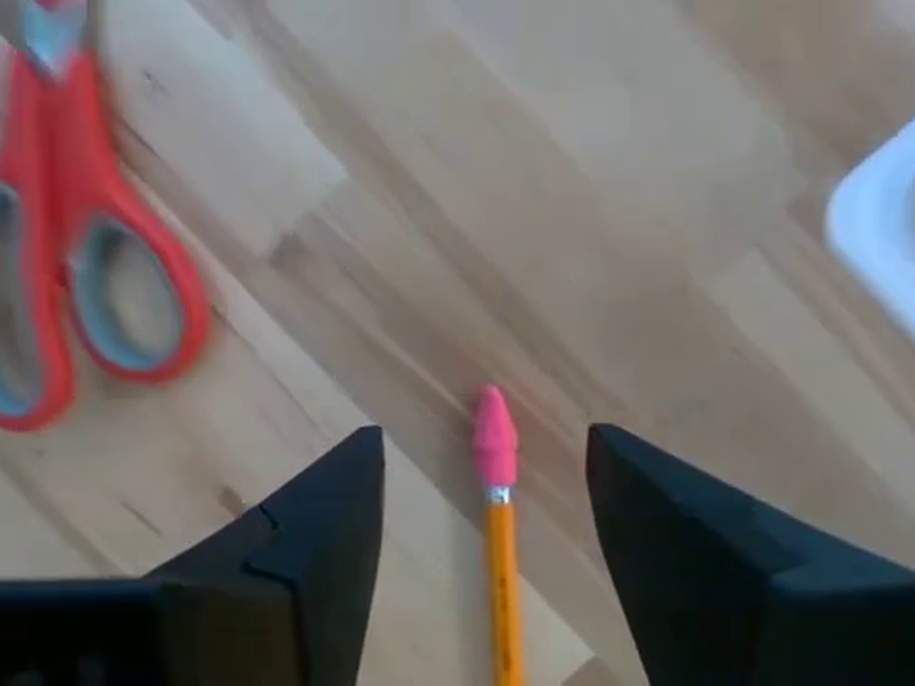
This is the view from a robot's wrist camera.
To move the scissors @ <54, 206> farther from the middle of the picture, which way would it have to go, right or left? left
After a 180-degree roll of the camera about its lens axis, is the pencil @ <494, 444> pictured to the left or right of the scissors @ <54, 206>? left
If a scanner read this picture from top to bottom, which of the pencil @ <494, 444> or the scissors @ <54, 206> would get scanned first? the scissors
